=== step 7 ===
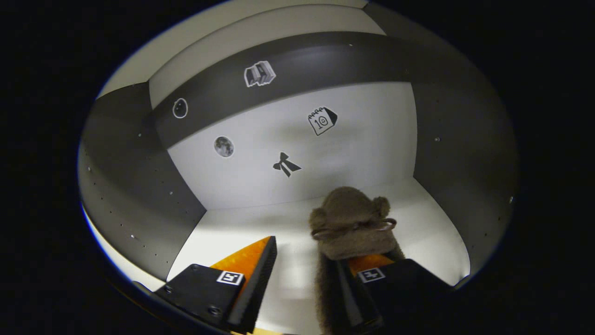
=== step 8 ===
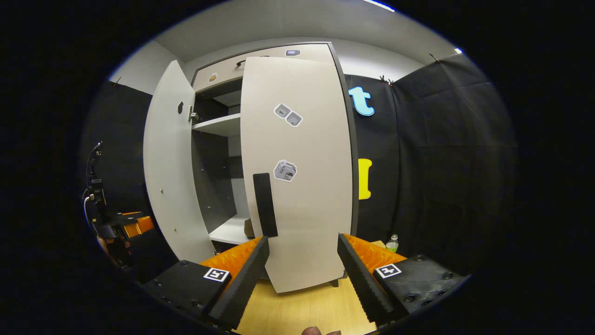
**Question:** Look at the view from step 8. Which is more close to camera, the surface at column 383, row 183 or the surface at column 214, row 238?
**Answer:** The surface at column 214, row 238

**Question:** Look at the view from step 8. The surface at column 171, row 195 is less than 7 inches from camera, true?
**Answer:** No

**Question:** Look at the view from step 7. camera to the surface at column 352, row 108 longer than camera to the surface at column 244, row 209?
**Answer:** No

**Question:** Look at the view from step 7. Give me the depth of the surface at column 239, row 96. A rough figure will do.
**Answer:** About 7 inches

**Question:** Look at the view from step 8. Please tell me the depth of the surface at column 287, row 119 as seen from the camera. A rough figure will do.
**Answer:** About 13 inches

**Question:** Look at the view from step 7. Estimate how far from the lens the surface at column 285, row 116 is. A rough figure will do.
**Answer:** About 8 inches

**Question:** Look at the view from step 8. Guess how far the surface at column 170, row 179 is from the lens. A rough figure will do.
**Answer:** About 12 inches

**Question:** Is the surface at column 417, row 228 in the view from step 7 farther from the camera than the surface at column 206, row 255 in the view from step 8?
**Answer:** No

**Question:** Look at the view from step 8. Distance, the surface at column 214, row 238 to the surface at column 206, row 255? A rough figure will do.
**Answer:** About 3 inches

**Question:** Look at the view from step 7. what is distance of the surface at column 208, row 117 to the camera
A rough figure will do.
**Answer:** About 8 inches

